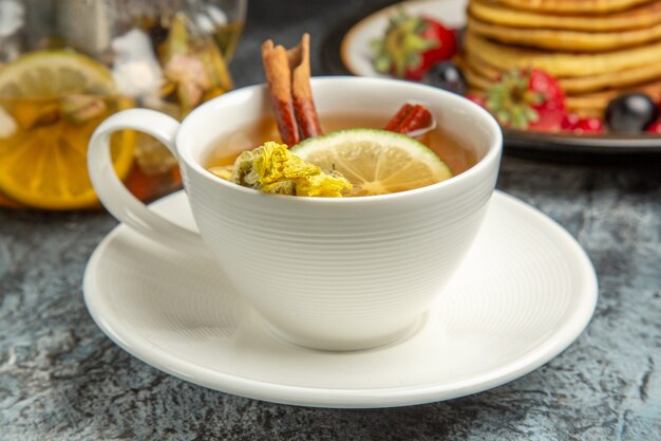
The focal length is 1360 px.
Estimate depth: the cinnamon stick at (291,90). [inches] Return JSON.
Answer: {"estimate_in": 16.8}
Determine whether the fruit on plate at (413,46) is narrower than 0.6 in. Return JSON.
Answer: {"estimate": false}
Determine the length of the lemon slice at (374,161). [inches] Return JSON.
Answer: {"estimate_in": 1.8}
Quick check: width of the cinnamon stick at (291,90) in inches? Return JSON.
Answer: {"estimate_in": 0.5}
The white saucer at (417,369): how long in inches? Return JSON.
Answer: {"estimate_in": 5.6}
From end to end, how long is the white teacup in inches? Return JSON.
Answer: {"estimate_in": 4.2}
